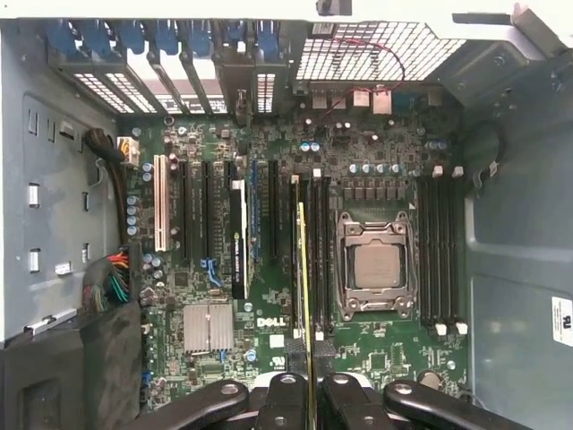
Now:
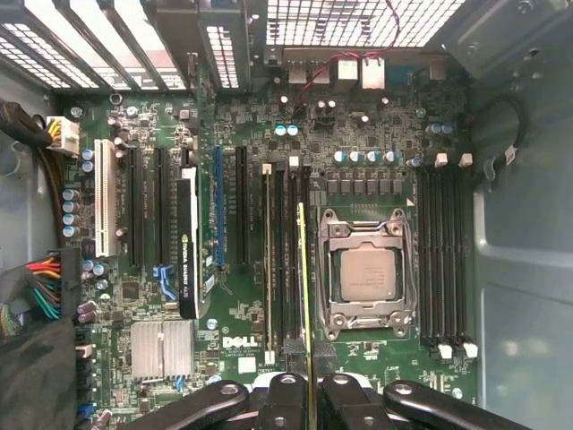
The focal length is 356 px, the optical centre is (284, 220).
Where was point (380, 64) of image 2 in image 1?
[388, 93]
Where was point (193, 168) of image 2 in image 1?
[242, 181]
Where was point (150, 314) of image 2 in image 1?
[197, 299]
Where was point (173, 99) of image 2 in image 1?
[215, 121]
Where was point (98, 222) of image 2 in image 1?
[157, 223]
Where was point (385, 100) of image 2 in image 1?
[391, 122]
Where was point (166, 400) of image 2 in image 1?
[210, 371]
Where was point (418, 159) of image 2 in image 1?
[418, 170]
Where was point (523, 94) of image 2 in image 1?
[502, 120]
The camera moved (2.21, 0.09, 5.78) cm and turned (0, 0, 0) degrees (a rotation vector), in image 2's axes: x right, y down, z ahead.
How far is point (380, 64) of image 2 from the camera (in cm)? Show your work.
Same point in image 1: (388, 93)
Lens distortion: small
Without the rotation = (388, 93) rotated by (0, 0, 0) degrees = (388, 93)
Disparity in y = 93 - 64 = 29 px
Pixels from centre = 93 - 220 = -127 px
Depth = (focal length · move down - pixels from centre · move ahead) / disparity = (356 · 0.09 - (-127) · 5.78) / 29 = (32.04 - (-734.06)) / 29 = 766.1 / 29 = 26.4 cm
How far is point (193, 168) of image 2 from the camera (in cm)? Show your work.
Same point in image 1: (242, 181)
Lens distortion: small
Without the rotation = (242, 181) rotated by (0, 0, 0) degrees = (242, 181)
Disparity in x = 242 - 193 = 49 px
Pixels from centre = 242 - 284 = -42 px
Depth = (focal length · move right - pixels from centre · move ahead) / disparity = (356 · 2.21 - (-42) · 5.78) / 49 = (786.76 - (-242.76)) / 49 = 1029.52 / 49 = 21.0 cm
